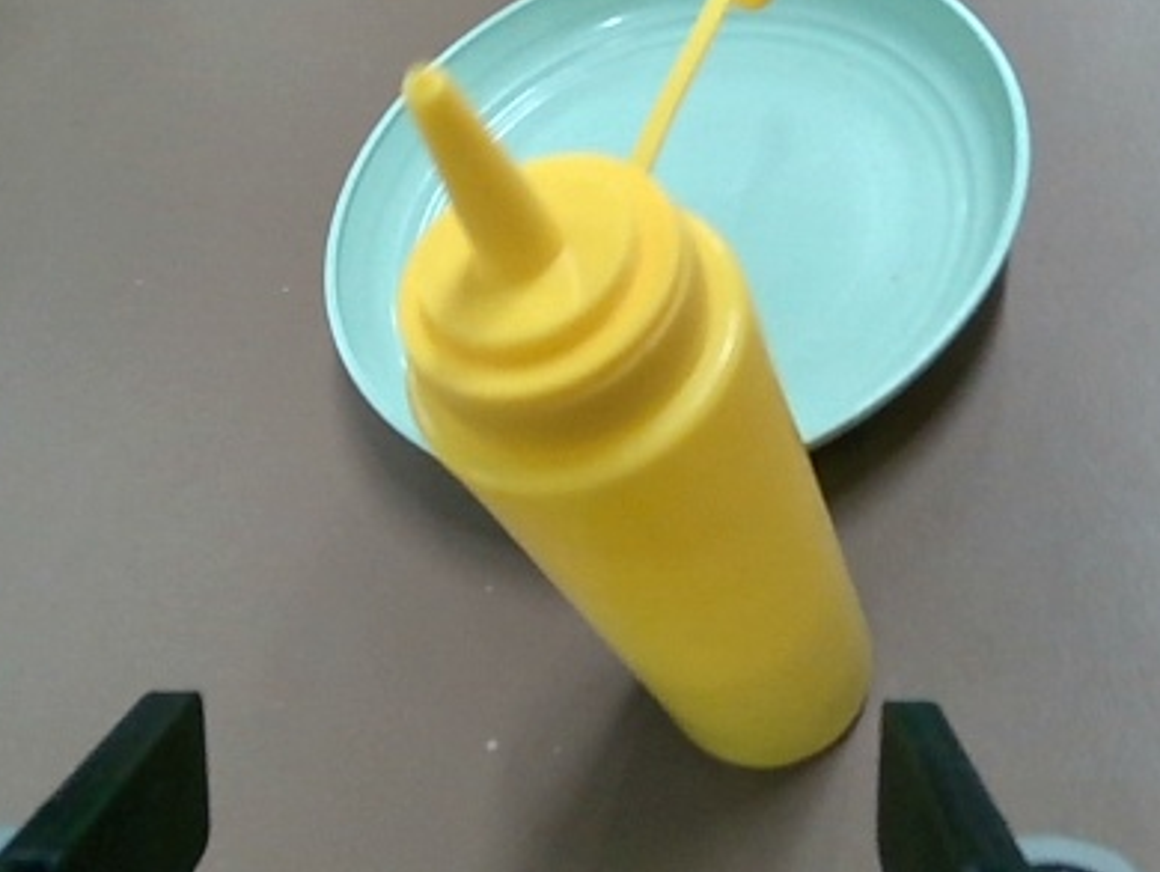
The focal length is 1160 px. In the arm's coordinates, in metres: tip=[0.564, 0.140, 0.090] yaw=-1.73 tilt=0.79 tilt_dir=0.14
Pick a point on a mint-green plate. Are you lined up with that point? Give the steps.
Mint-green plate: at (849, 138)
Going straight down, the gripper lands at: (708, 850)
Offset right in the image ≈ 0.052 m
Offset up in the image ≈ 0.187 m
Image right, in the arm's axes = (cos(yaw), sin(yaw)) = (cos(-1.73), sin(-1.73)) = (-0.159, -0.987)
Image up, in the arm's axes = (-sin(yaw), cos(yaw)) = (0.987, -0.159)
Move = offset right · image right + offset up · image up = 0.052 · (-0.159, -0.987) + 0.187 · (0.987, -0.159) = (0.176, -0.081) m
Goal = tip + move = (0.564, 0.140) + (0.176, -0.081) = (0.740, 0.059) m
Distance to move = √(0.176² + (-0.081)²) = 0.194 m
Lined up (within 0.02 m)? 0.194 ≥ 0.02, so no
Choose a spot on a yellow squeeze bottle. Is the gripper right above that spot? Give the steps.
Yellow squeeze bottle: at (593, 373)
Going straight down, the gripper lands at: (708, 850)
Offset right in the image ≈ 0.024 m (measured in the arm's xy plane; from this camera angle, the point appears left of the landing spot)
Offset up in the image ≈ 0.023 m
Image right, in the arm's axes = (cos(yaw), sin(yaw)) = (cos(-1.73), sin(-1.73)) = (-0.159, -0.987)
Image up, in the arm's axes = (-sin(yaw), cos(yaw)) = (0.987, -0.159)
Move = offset right · image right + offset up · image up = 0.024 · (-0.159, -0.987) + 0.023 · (0.987, -0.159) = (0.019, -0.027) m
Goal = tip + move = (0.564, 0.140) + (0.019, -0.027) = (0.583, 0.113) m
Distance to move = √(0.019² + (-0.027)²) = 0.033 m
Lined up (within 0.02 m)? 0.033 ≥ 0.02, so no
